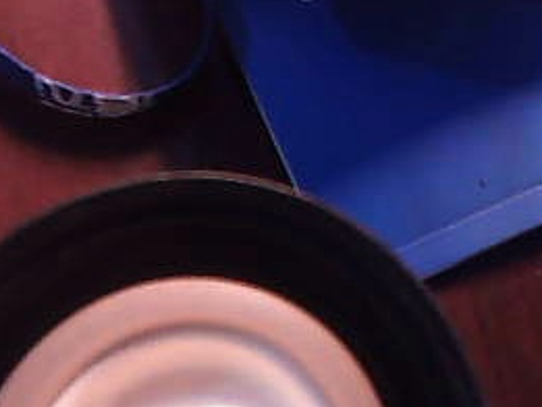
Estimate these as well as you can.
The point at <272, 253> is 10.5 cm above the table.
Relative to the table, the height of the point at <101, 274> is 10.4 cm.
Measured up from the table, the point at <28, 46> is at 0.0 cm.
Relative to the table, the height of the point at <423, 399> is 10.8 cm.
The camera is 20.6 cm above the table.
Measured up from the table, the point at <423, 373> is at 10.9 cm.
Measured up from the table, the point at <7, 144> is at 0.0 cm.
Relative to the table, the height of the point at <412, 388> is 10.8 cm.
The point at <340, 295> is 10.6 cm above the table.
